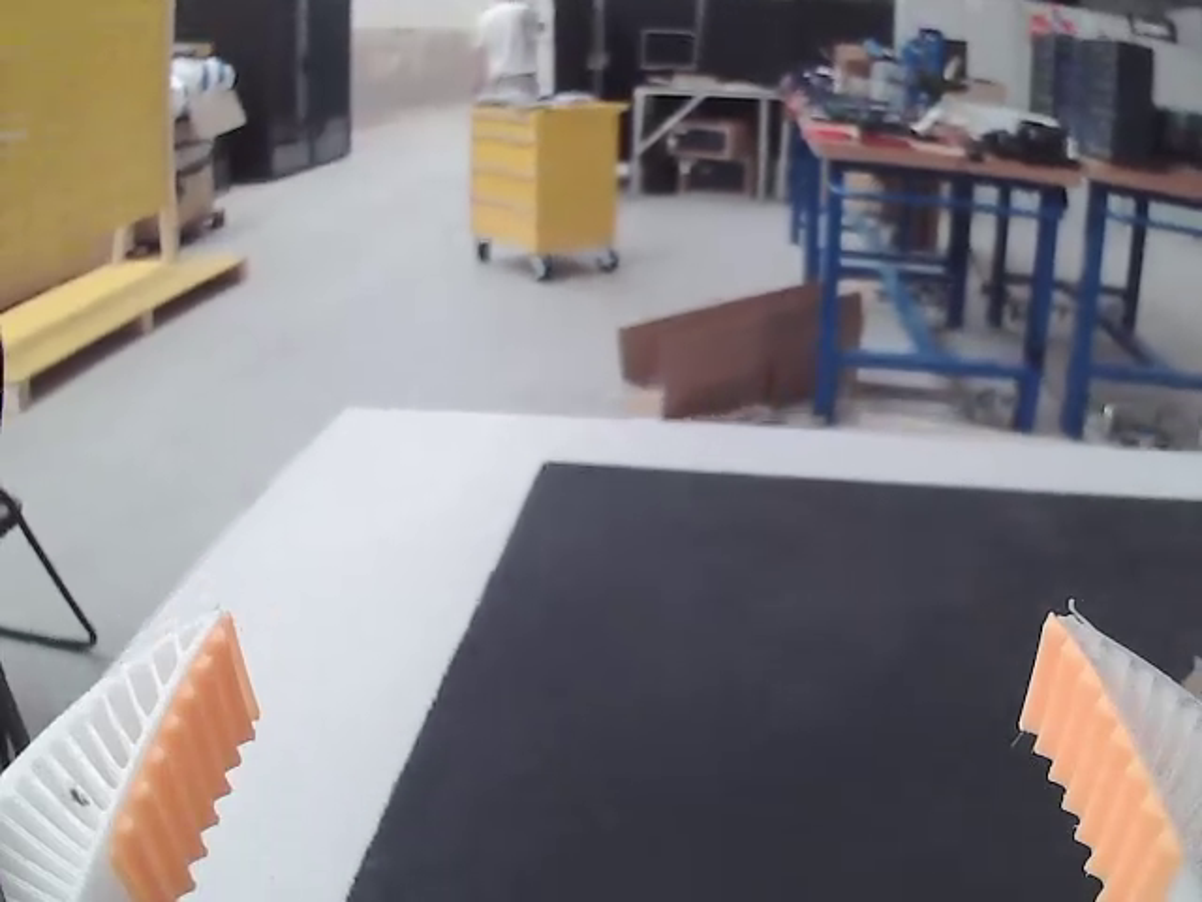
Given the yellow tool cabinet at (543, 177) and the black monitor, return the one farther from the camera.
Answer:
Probably the black monitor.
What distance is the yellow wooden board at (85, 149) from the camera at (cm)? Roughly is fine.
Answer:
406 cm from the camera.
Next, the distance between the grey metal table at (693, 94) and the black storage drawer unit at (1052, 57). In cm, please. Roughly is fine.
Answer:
That's roughly 457 cm.
